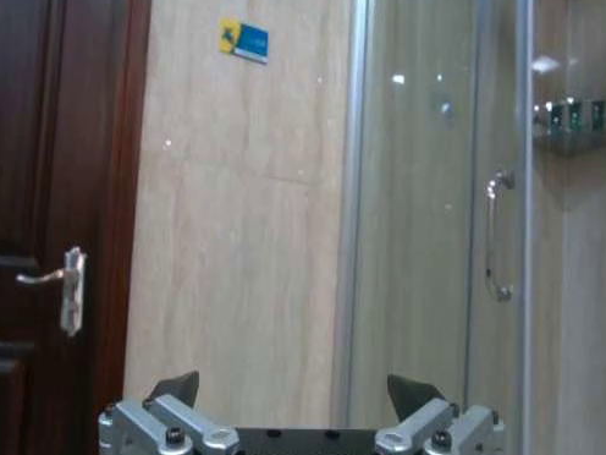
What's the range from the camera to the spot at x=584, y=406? 127.2 cm
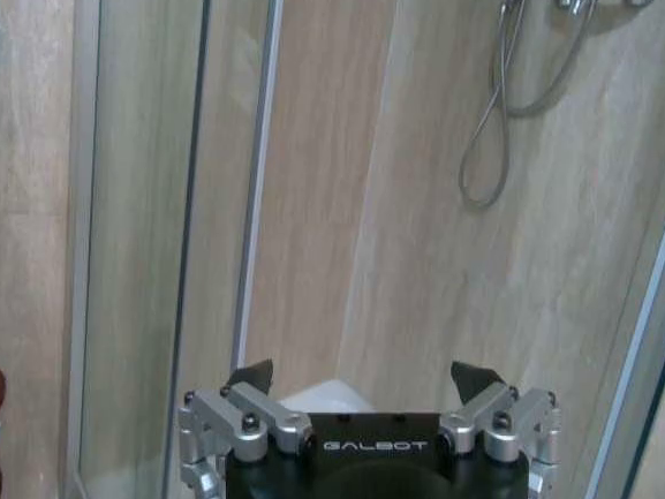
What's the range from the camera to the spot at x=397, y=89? 121.5 cm
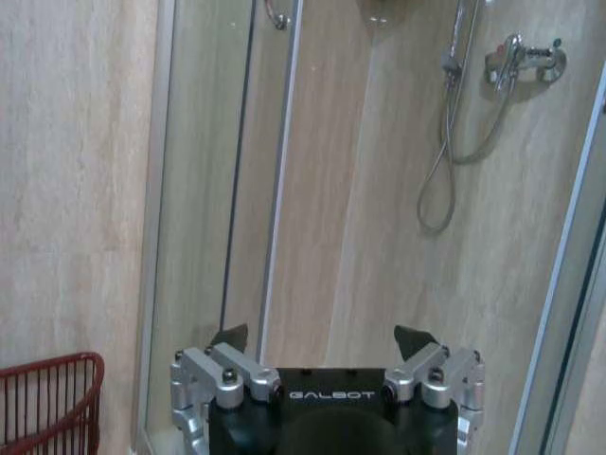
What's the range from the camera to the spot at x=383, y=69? 129.9 cm
